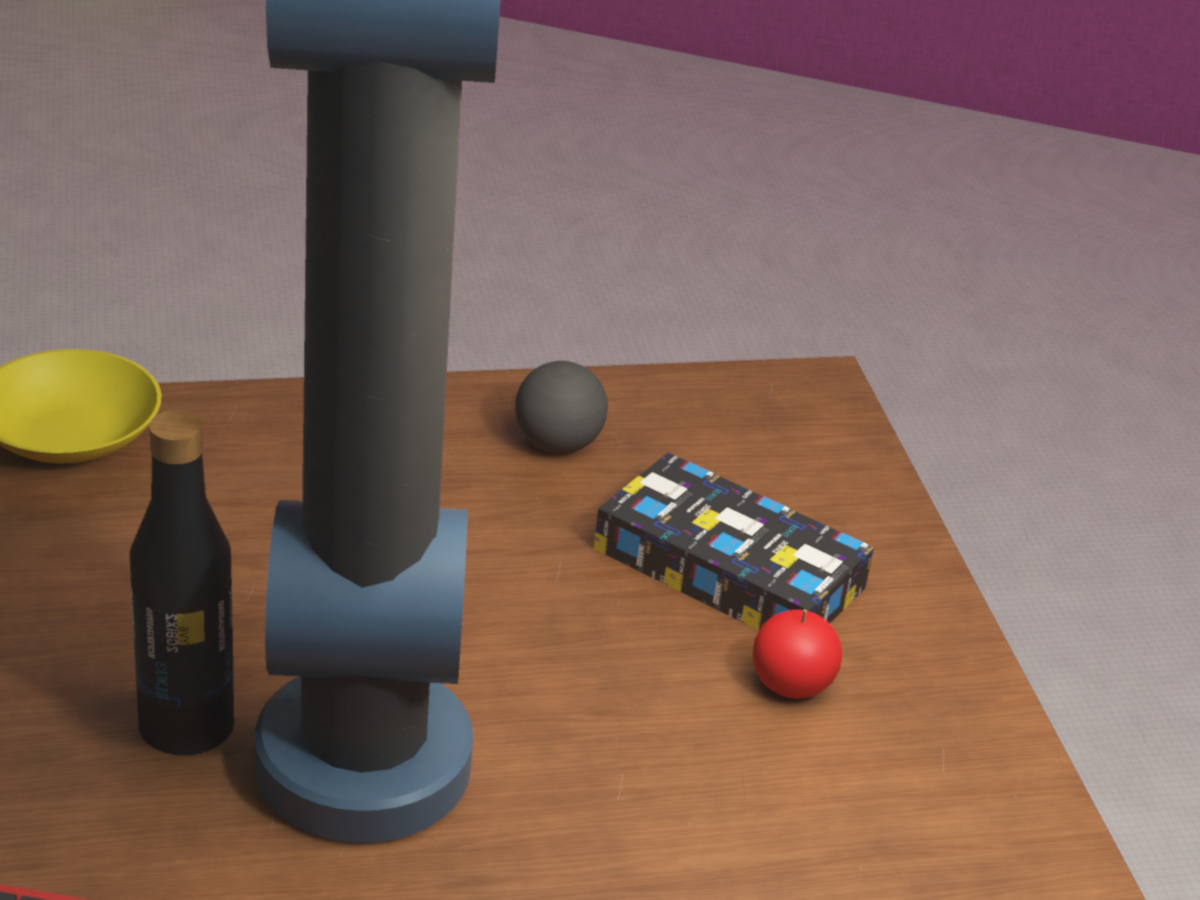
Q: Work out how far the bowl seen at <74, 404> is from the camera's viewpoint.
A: Close to 1.62 meters.
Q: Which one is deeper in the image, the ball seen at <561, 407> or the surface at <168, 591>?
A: The ball seen at <561, 407> is further away.
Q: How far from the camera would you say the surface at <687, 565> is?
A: 1.49 meters or so.
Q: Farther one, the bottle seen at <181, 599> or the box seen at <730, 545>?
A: The box, by depth.
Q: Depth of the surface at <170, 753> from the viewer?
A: Looks like 1.33 meters.
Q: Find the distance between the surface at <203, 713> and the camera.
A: I'd estimate 1.32 meters.
